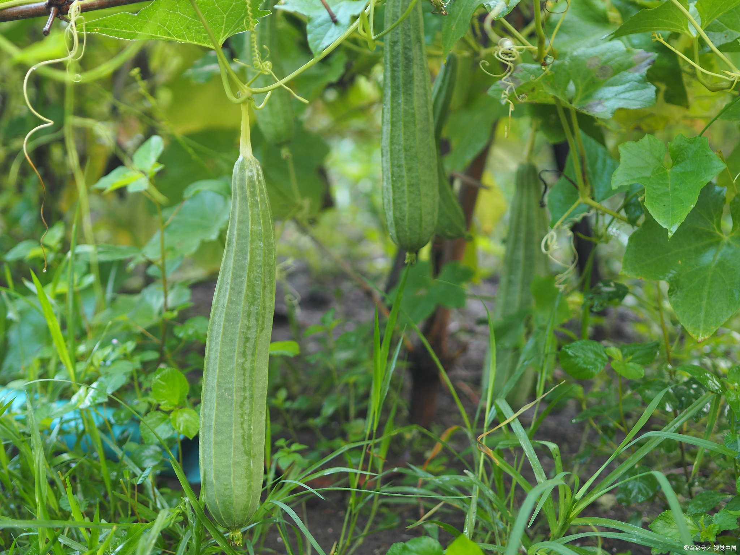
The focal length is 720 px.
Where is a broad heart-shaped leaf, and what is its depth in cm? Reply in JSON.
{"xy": [586, 81], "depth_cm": 73.2}
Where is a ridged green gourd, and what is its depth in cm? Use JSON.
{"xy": [238, 352], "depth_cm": 61.3}
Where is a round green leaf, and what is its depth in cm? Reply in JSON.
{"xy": [583, 359], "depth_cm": 72.7}
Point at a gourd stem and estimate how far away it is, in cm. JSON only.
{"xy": [245, 133], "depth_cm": 62.1}
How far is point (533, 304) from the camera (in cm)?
88.2
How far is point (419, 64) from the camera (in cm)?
69.6
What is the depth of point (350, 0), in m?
0.64
